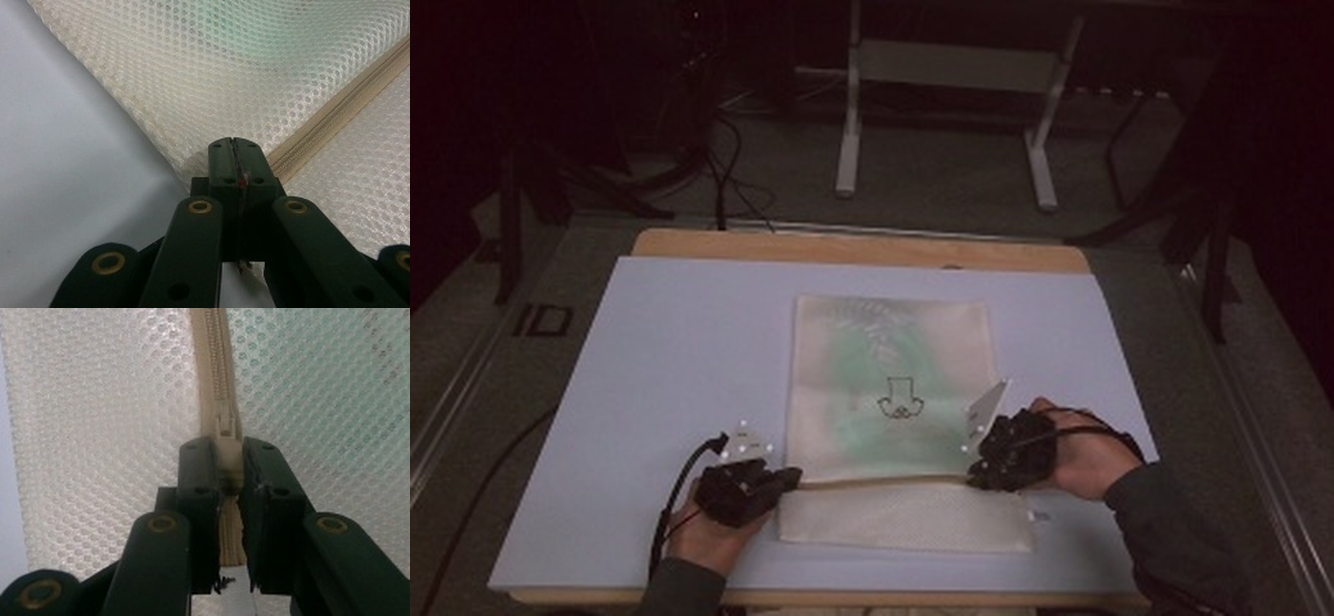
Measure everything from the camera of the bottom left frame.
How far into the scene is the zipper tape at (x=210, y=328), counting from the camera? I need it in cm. 11.8 centimeters
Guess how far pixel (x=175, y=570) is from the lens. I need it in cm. 6.0 centimeters
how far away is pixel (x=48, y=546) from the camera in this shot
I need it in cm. 15.1 centimeters
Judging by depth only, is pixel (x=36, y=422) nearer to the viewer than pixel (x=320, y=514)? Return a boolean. false
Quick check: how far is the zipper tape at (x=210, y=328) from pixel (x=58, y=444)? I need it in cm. 7.9 centimeters
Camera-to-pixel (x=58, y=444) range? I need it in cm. 14.8 centimeters
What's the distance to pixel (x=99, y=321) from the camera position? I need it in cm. 14.3 centimeters
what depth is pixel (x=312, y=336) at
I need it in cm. 14.3 centimeters
